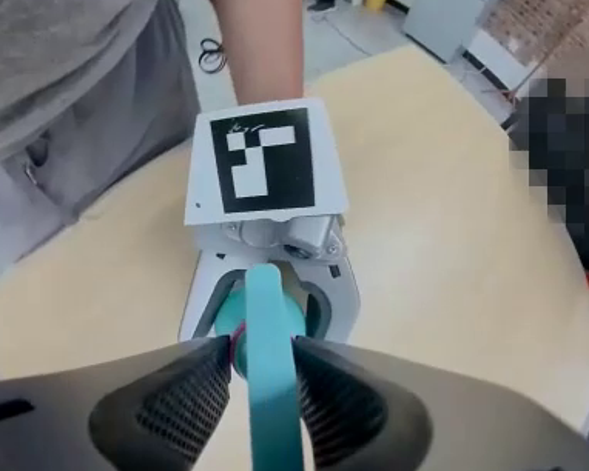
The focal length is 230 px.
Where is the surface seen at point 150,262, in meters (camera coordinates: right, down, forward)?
(-0.173, 0.034, 0.247)

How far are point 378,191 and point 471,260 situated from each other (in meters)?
0.172

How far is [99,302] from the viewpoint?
0.225 m

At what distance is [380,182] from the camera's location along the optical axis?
31.5 cm

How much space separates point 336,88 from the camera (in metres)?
0.354

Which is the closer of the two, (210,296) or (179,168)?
(210,296)

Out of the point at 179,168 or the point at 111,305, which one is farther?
the point at 179,168

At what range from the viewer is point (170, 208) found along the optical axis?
10.50 inches

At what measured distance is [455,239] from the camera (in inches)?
12.14

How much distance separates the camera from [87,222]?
0.244 meters

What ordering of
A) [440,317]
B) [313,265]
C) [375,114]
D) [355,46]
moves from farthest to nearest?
[355,46]
[375,114]
[440,317]
[313,265]

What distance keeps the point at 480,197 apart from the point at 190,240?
442 mm

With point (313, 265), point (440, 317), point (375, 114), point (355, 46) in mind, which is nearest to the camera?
point (313, 265)

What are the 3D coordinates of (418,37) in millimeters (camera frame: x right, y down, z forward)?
(1204, -1793, 1646)

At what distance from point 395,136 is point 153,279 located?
400 millimetres

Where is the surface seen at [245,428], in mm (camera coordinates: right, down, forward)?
(-48, 219, 216)

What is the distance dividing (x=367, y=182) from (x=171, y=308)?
0.973ft

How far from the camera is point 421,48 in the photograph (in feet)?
5.644

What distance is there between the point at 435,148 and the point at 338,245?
32.6cm

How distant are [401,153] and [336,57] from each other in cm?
169.4

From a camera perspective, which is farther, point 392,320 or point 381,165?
point 381,165

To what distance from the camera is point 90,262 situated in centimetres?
23.4

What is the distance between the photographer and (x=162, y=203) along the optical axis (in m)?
0.266
